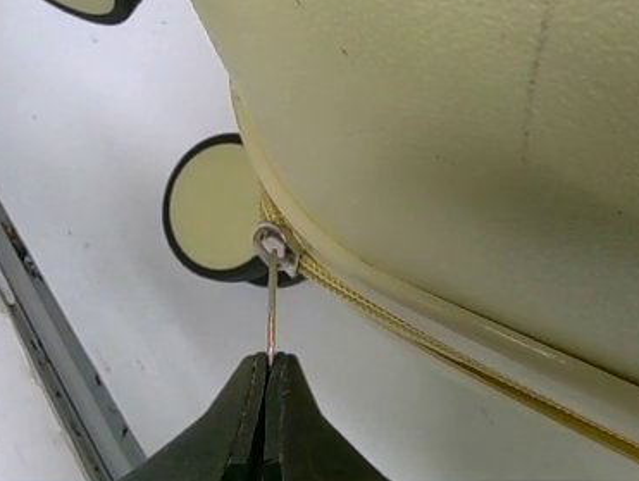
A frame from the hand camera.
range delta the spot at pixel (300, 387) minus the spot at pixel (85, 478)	-16.1 cm
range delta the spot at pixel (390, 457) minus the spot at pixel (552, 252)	14.1 cm
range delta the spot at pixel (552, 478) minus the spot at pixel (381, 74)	13.1 cm
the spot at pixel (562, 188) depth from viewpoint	10.0 cm
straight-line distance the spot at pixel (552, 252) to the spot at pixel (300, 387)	4.8 cm
